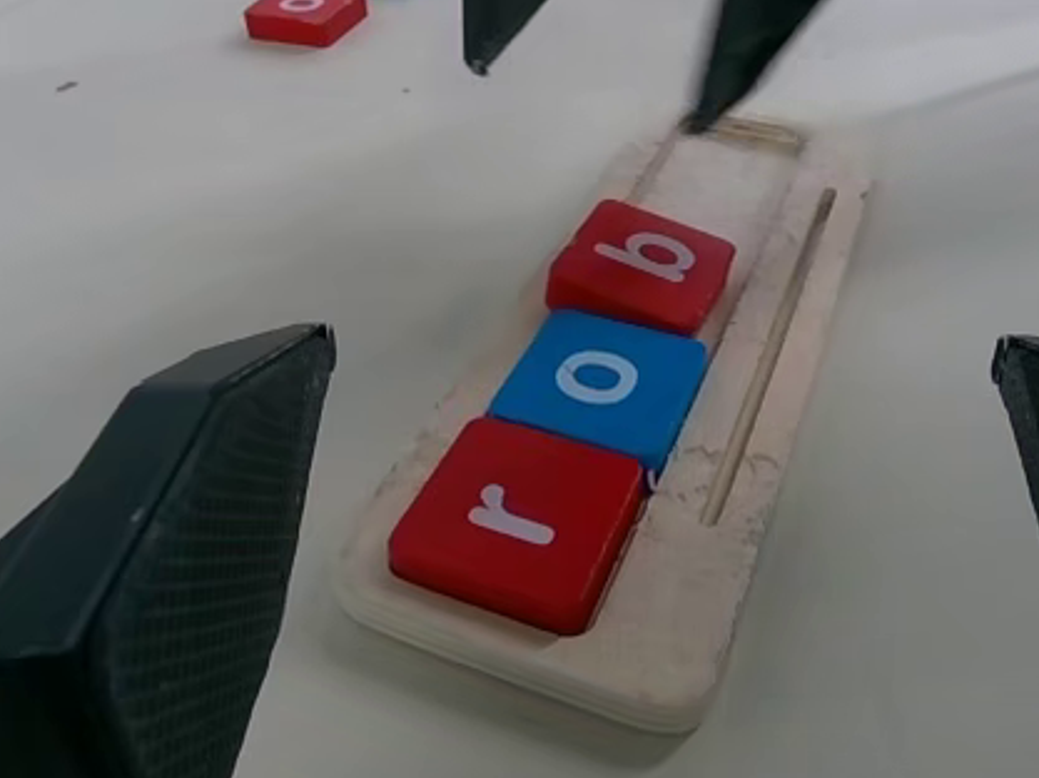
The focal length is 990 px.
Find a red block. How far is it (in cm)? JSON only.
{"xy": [517, 524], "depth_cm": 16.4}
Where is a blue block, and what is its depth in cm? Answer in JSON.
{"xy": [611, 385], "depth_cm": 19.1}
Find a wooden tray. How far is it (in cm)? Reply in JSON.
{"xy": [751, 185], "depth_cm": 26.7}
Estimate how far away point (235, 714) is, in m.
0.074
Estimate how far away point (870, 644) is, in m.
0.159
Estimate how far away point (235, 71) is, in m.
0.331
